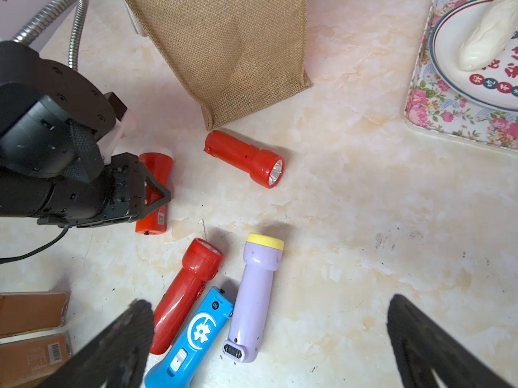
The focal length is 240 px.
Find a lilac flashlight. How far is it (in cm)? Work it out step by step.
Pixel: (263, 251)
Edge pixels: (237, 295), (268, 302)
Apparent size = √((268 - 237)² + (302 - 295)²) = 32 px
True size ≈ 3.6 cm
Distance = focal length · true size / apparent size = 240 · 3.6 / 32 = 27.0 cm
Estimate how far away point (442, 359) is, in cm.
6.8
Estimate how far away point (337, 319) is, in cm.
27.3
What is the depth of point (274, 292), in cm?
29.5
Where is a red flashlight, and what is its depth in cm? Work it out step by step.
Pixel: (203, 258)
Edge pixels: (166, 290), (193, 304)
Apparent size = √((193 - 166)² + (304 - 290)²) = 30 px
True size ≈ 3.5 cm
Distance = focal length · true size / apparent size = 240 · 3.5 / 30 = 28.0 cm
